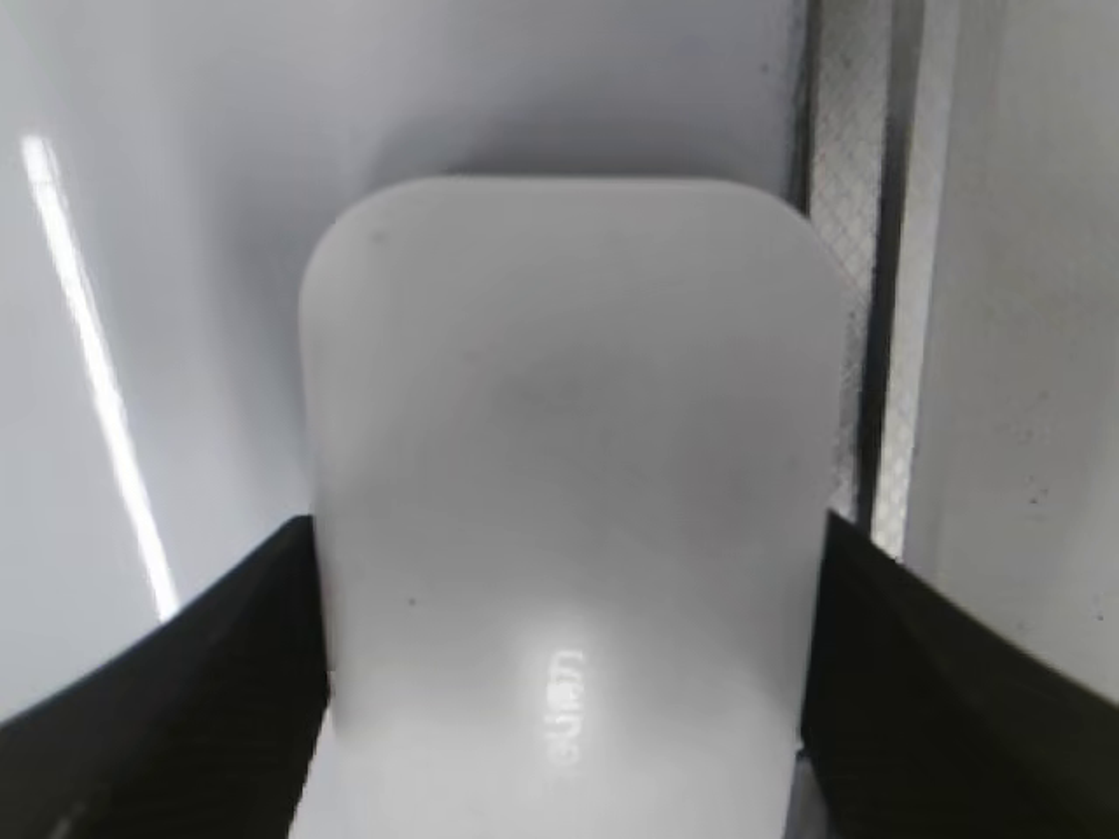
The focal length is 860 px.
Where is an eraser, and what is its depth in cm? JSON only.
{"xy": [560, 436], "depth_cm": 9.8}
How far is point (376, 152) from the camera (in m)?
0.12
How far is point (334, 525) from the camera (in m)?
0.10
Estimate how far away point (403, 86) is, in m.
0.12
